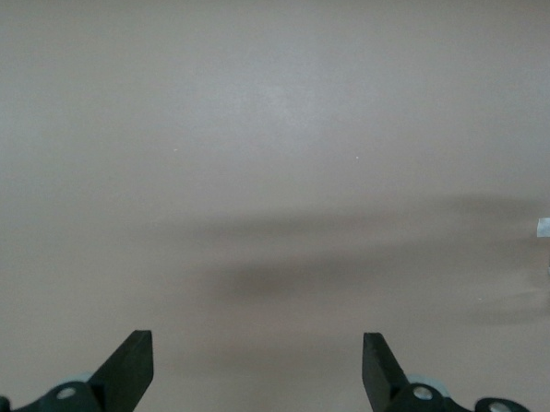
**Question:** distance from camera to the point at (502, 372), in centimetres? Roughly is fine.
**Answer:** 60 cm

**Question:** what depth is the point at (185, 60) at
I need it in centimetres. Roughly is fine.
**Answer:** 53 cm

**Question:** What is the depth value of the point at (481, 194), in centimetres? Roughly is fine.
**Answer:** 55 cm

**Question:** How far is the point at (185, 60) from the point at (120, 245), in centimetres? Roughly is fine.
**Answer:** 30 cm

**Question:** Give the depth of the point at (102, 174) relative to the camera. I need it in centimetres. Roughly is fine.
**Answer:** 55 cm

